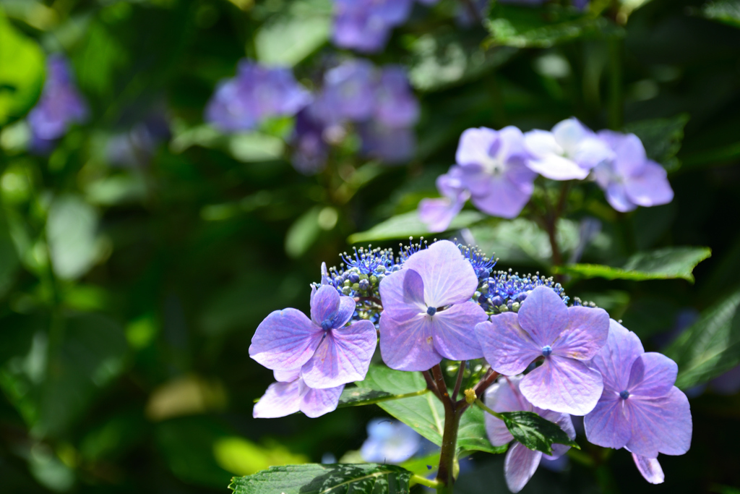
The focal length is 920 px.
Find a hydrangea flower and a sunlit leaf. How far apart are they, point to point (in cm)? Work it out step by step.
Hydrangea flower: pixel (638, 400), depth ~ 29.8 cm
Sunlit leaf: pixel (644, 266), depth ~ 39.5 cm
Gap in the image plane ~ 5.2 cm
Depth gap = 39.5 - 29.8 = 9.7 cm
Straight-line distance = sqrt(gap in the image plane**2 + depth gap**2) = sqrt(5.2**2 + 9.7**2) = 11.0 cm
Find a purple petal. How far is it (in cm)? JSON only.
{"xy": [562, 385], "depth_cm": 28.9}
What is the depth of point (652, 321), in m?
0.421
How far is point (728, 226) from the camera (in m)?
0.540
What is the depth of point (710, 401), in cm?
45.7
